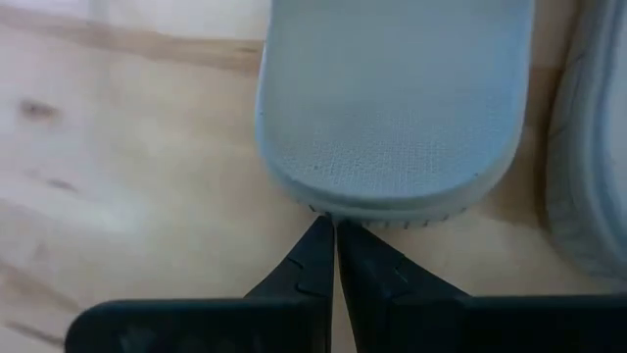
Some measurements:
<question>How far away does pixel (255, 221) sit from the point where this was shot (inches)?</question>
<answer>Somewhere near 4.7 in.</answer>
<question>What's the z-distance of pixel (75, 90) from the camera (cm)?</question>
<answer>That's 14.8 cm.</answer>
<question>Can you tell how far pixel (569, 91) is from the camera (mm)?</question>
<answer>That's 106 mm.</answer>
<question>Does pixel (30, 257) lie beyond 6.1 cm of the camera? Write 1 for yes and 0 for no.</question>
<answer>1</answer>
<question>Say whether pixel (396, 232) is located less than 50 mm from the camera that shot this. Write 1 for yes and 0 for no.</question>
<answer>0</answer>
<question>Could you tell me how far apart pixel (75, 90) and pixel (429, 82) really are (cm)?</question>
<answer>That's roughly 15.6 cm.</answer>
